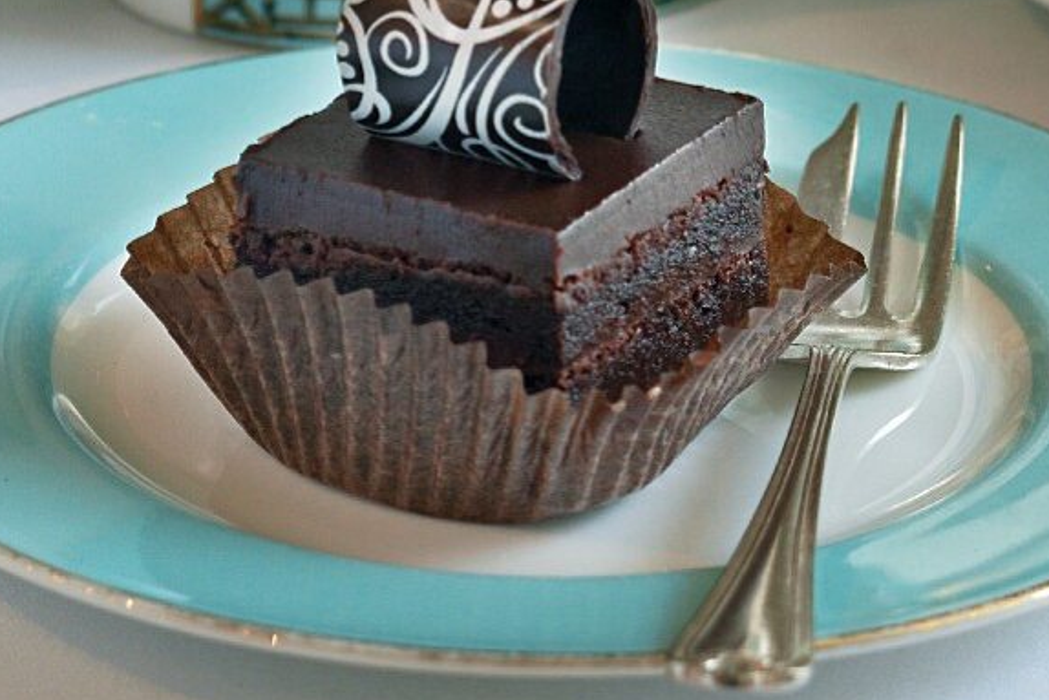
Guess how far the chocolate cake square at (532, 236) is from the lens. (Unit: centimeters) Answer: It's 43.4 centimeters away.
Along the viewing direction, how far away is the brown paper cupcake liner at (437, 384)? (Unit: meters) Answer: Maybe 0.434 meters.
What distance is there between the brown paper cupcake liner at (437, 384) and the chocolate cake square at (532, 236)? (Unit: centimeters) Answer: About 1.9 centimeters, straight-line.
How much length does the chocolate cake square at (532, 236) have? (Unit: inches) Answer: around 2.3 inches
